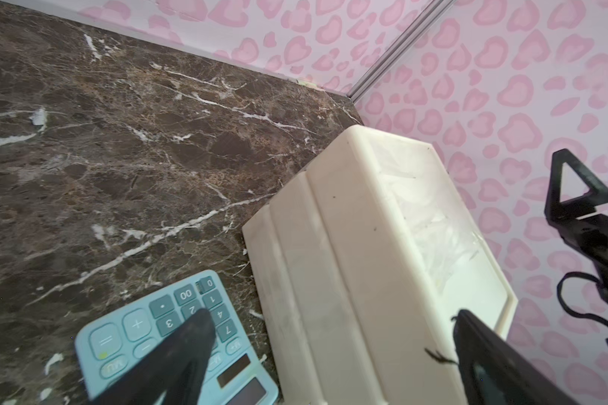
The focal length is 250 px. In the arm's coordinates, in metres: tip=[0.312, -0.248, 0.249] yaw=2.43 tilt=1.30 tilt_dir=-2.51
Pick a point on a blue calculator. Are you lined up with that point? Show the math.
Blue calculator: pixel (114, 340)
Where the gripper would land if lowered vertically: (164, 384)
Error right in the picture ≈ -0.052 m
Error up in the picture ≈ 0.022 m
Picture right, in the arm's axes = (cos(yaw), sin(yaw)) = (cos(2.43), sin(2.43)) = (-0.757, 0.653)
Picture up, in the arm's axes = (-sin(yaw), cos(yaw)) = (-0.653, -0.757)
Move = error right * picture right + error up * picture up = -0.052 * (-0.757, 0.653) + 0.022 * (-0.653, -0.757) = (0.025, -0.051) m
Goal = tip + move = (0.312, -0.248) + (0.025, -0.051) = (0.337, -0.299) m
Distance to move = sqrt(0.025^2 + (-0.051)^2) = 0.057 m
Lined up (within 0.02 m)? 0.057 >= 0.02, so no
